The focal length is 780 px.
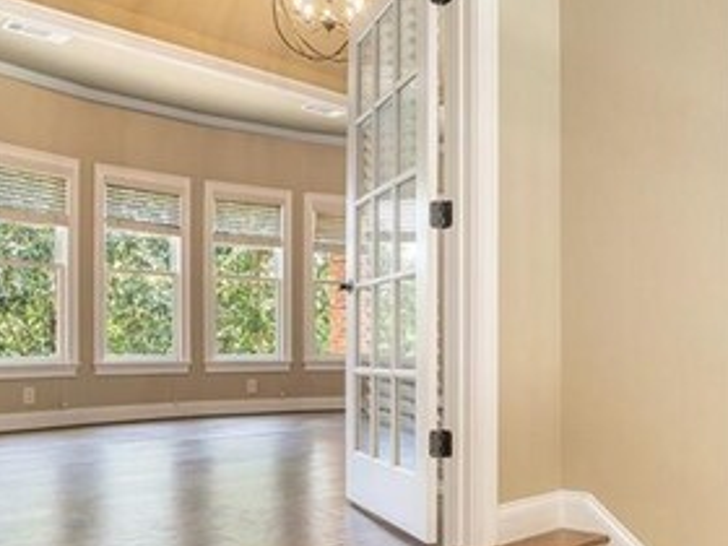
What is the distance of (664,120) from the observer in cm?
249

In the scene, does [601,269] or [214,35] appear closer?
[601,269]

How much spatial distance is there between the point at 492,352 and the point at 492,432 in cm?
27

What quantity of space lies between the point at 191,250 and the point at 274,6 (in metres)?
2.62

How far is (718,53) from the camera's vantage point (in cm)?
236

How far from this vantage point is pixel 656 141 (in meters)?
2.51

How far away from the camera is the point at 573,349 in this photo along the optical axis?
9.02 ft

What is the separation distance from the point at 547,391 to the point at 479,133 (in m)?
0.95

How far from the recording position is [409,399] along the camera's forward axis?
9.24ft

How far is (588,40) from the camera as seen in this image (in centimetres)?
277

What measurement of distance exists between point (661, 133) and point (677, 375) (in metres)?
0.79

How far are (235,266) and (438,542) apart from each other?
6004 millimetres

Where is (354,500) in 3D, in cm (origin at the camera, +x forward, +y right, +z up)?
(332, -3, -99)

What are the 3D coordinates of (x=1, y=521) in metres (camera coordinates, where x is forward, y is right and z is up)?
(3.28, -1.46, -1.02)

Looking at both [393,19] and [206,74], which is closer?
[393,19]

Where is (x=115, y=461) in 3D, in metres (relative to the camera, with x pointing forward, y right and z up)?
(4.97, -1.52, -1.19)

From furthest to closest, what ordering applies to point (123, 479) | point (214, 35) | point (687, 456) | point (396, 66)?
point (214, 35)
point (123, 479)
point (396, 66)
point (687, 456)

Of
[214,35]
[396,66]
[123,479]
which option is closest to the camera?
[396,66]

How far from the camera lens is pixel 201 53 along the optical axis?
690 cm

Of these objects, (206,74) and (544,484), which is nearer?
(544,484)

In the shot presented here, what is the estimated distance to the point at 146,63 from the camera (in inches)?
267

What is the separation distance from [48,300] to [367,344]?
4.79 metres

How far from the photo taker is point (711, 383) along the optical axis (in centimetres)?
230
